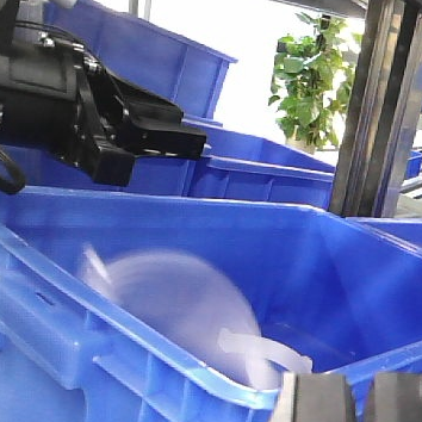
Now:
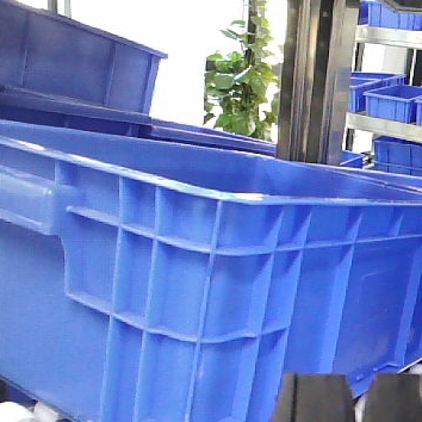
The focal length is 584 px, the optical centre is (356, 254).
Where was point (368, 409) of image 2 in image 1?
on the gripper
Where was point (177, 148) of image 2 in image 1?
[228, 206]
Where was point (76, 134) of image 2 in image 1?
[126, 198]
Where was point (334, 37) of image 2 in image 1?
[407, 75]
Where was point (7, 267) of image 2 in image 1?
[31, 387]
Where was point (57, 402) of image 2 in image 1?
out of view
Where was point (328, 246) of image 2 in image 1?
hidden
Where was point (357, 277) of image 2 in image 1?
hidden
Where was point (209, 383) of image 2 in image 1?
out of view
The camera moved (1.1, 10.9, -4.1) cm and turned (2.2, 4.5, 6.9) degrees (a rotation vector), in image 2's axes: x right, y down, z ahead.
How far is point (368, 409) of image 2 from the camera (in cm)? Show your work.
Match in image 1: it moves with the camera, so can't triangulate
Estimated depth ≈ 10.0 cm
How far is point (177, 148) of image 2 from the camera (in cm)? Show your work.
Match in image 1: (228, 206)
Lens distortion: small
With the camera's turn undone = (228, 206) rotated by (-2.2, -4.5, -6.9) degrees = (176, 247)
Parallax in y = 247 − 148 = 99 px
Pixels from centre = 247 − 254 = -7 px
Depth = (focal length × move down − pixels from centre × move ahead) / parallax = (584 × 10.9 − (-7) × (-4.1)) / 99 = (6365.6 − 28.7) / 99 = 6336.9 / 99 = 64.0 cm
